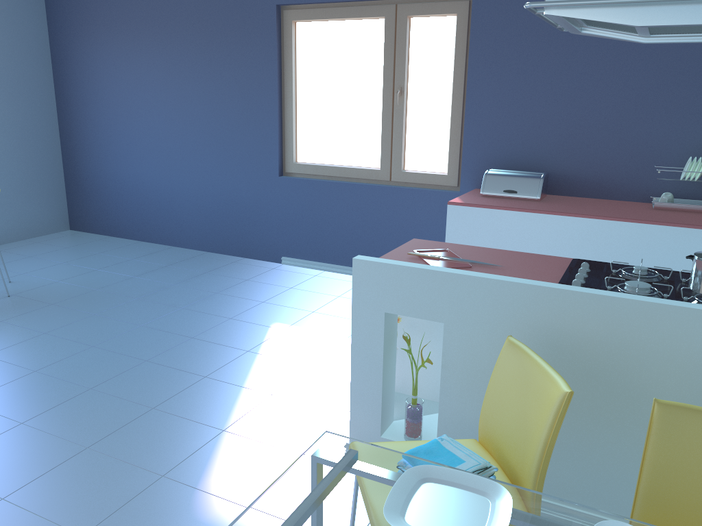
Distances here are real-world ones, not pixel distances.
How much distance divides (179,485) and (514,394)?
1.26 metres

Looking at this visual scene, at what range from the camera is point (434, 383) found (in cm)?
251

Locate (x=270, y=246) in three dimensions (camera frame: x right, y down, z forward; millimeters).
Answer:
(-662, -132, 4998)

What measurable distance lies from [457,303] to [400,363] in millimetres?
650

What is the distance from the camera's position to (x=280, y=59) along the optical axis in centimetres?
461

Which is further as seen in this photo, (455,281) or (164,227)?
(164,227)

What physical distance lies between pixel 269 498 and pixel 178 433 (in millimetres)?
1438

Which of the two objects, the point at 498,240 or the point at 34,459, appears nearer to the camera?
the point at 34,459

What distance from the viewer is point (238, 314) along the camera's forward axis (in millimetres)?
3834

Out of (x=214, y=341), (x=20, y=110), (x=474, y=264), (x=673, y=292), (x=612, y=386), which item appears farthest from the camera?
(x=20, y=110)

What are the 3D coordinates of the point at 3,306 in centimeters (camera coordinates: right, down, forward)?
(-223, 28, 391)

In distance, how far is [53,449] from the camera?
7.77ft

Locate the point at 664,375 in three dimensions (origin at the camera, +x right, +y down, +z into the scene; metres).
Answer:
(0.91, 0.33, 1.76)

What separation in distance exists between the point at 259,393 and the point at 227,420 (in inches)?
10.6

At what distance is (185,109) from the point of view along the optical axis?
506cm

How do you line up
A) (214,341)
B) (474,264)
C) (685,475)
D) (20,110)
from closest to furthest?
(685,475) < (474,264) < (214,341) < (20,110)

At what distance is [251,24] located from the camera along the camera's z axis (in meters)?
4.59

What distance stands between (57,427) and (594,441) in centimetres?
208

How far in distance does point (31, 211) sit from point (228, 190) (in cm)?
205

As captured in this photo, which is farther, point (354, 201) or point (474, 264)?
point (354, 201)

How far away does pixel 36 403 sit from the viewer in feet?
8.89

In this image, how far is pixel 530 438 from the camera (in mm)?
1506

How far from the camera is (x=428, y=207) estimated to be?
430 cm
